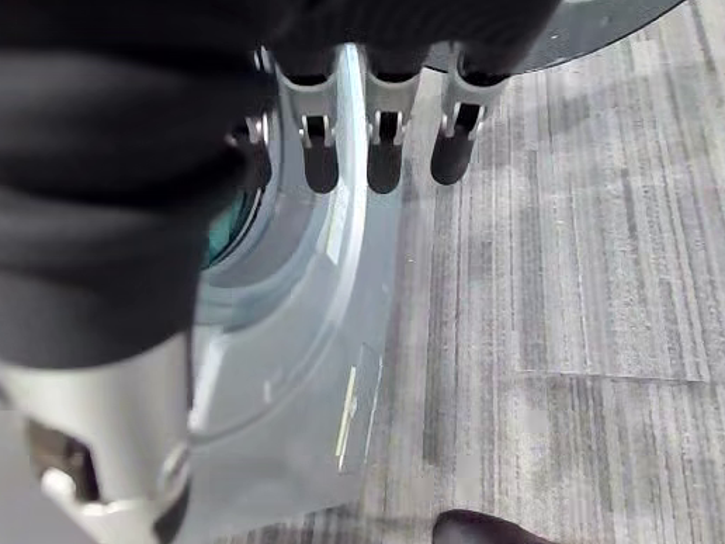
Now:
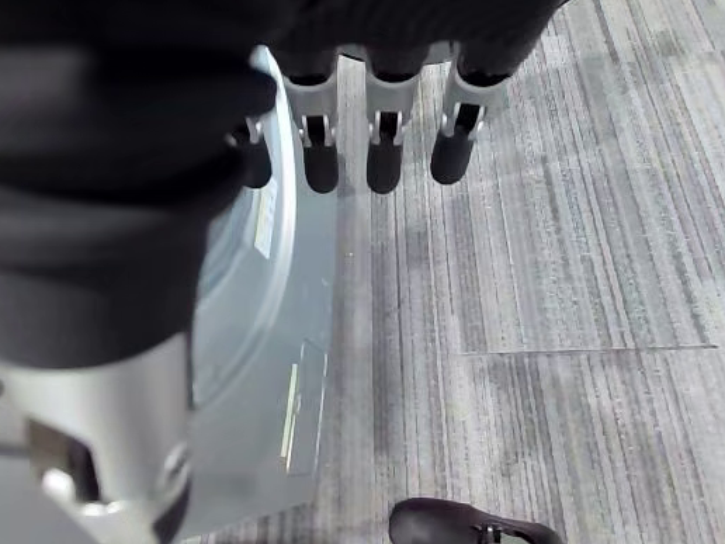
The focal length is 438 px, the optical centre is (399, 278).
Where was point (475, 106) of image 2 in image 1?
on the gripper
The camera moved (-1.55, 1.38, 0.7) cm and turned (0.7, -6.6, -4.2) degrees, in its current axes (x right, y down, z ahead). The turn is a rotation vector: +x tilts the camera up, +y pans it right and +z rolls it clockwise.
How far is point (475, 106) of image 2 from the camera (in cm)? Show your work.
In image 1: it moves with the camera, so can't triangulate
Estimated depth: about 15.2 cm
